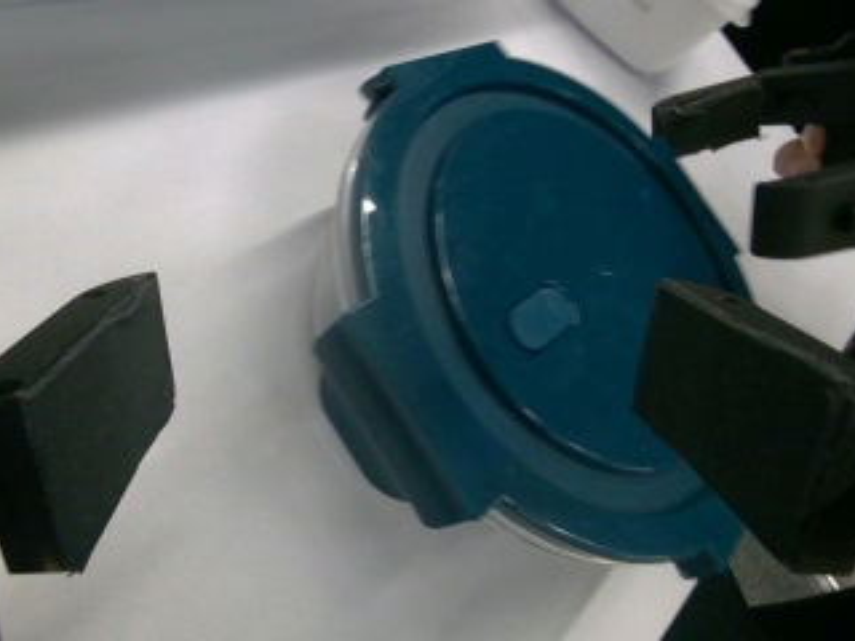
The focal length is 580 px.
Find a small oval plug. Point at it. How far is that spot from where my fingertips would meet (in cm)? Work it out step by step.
Where the fingertips would meet: pixel (391, 295), depth ~ 10.8 cm
Small oval plug: pixel (543, 321), depth ~ 13.9 cm
Ahead = object depth - fingertip depth = 13.9 - 10.8 = 3.1 cm
Right of the fingertips ~ 3.8 cm
Down from the fingertips ~ 0.5 cm
Straight-line distance = sqrt(ahead**2 + right**2 + down**2) = sqrt(3.1**2 + 3.8**2 + 0.5**2) = 4.9 cm
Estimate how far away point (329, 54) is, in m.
0.241
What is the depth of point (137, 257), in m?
0.174
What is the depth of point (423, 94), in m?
0.154
